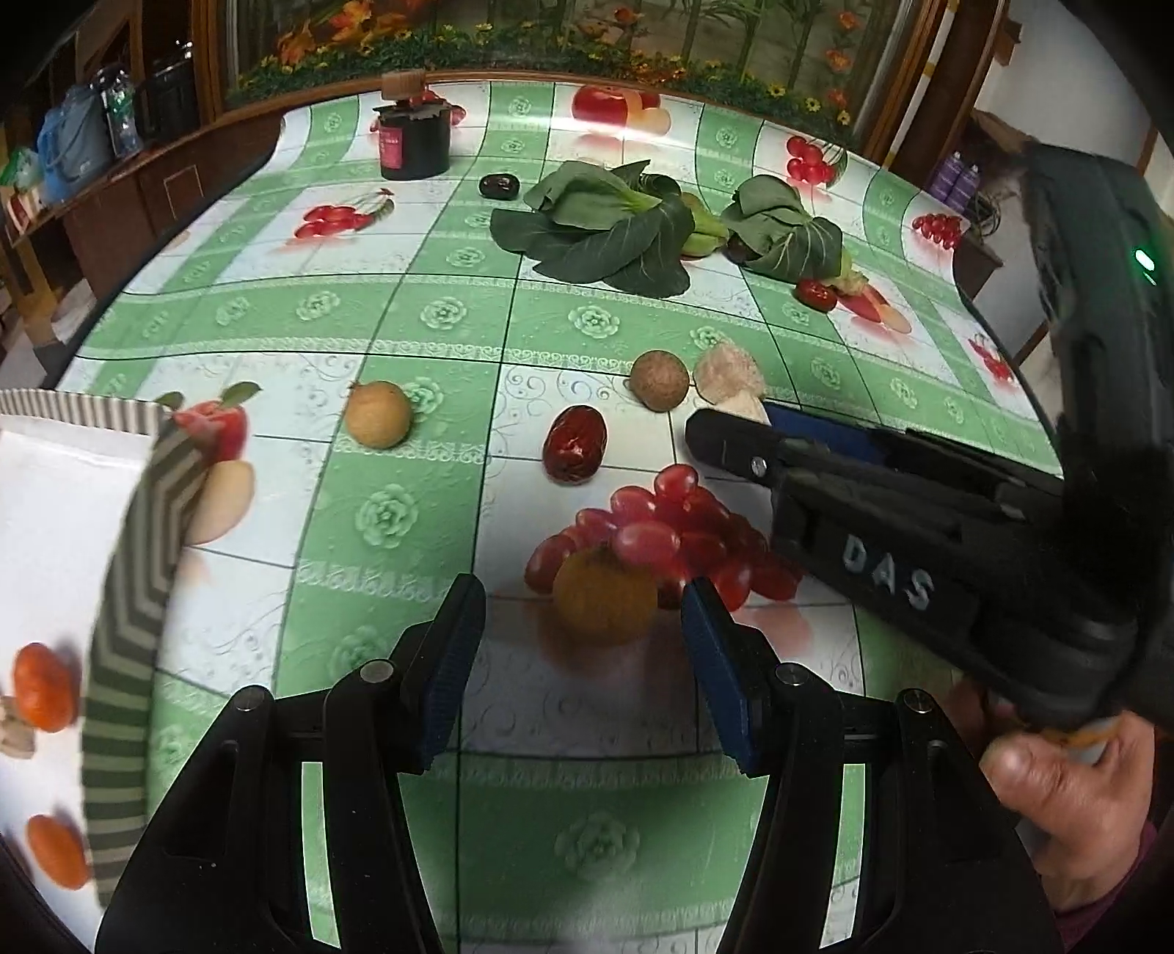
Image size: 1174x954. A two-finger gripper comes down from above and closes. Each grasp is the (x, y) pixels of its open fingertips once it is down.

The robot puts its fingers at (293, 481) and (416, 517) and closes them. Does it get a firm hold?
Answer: No

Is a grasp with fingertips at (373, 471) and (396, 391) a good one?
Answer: Yes

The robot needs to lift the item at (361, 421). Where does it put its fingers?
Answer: [[326, 418], [443, 442]]

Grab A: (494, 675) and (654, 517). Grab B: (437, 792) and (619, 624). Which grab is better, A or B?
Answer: A

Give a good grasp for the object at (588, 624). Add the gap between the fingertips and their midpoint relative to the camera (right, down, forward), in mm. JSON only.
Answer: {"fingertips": [[526, 556], [670, 655]], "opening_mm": 51, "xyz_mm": [5, 37, 127]}

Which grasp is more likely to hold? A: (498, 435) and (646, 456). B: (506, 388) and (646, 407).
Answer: A

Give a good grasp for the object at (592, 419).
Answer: [[514, 445], [630, 464]]

